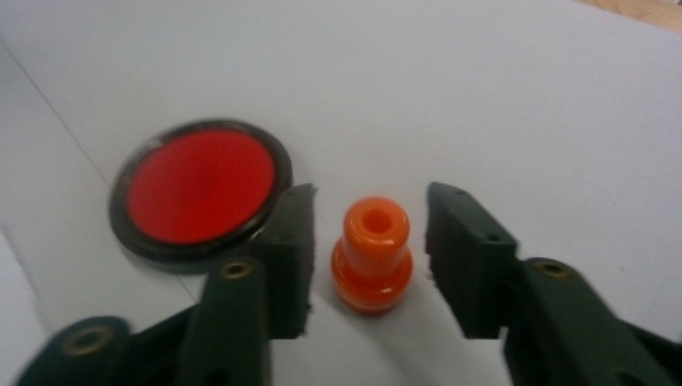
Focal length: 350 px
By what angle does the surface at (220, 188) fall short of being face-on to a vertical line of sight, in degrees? ~1 deg
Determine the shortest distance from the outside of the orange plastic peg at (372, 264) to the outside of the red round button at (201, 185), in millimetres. ~34 millimetres
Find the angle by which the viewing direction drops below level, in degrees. ~53 deg
